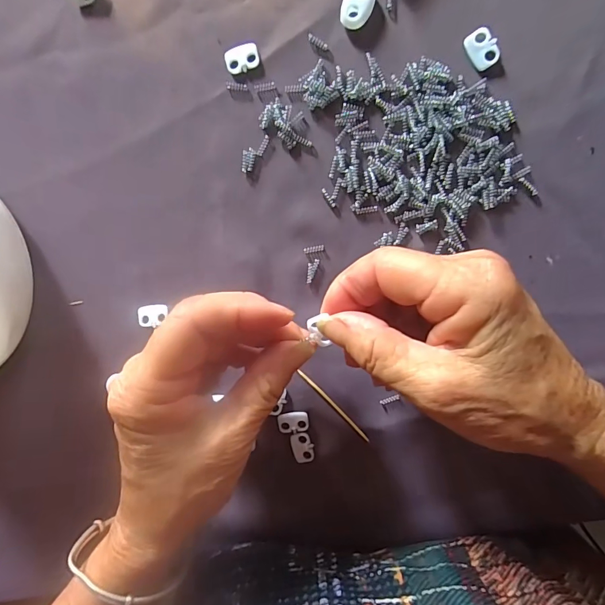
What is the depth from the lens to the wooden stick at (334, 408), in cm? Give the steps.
Edges: (297, 369), (369, 441)
Real size across the view ≈ 6.0 cm
Size in pixels = √((369 − 297)² + (441 − 369)²) = 102 px
Focal length ≈ 400 px
Depth = focal length × real size / size in pixels = 400 × 6.0 / 102 = 23.5 cm
